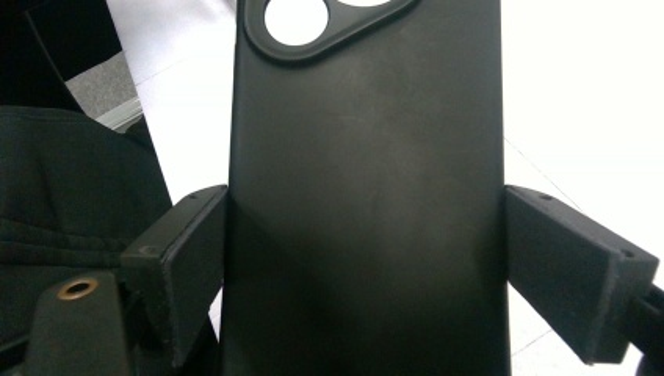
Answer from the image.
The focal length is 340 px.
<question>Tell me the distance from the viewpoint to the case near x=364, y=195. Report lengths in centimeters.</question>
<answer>I'd estimate 8.2 cm.</answer>
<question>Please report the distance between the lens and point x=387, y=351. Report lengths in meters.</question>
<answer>Depth: 0.080 m.</answer>
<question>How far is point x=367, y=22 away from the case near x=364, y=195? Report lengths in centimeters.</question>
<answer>4.3 cm</answer>
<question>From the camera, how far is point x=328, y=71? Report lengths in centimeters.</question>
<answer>That's 8.5 cm.</answer>
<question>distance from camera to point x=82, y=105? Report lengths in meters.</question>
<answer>1.296 m, roughly.</answer>
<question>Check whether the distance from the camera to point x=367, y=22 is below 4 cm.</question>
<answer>No</answer>
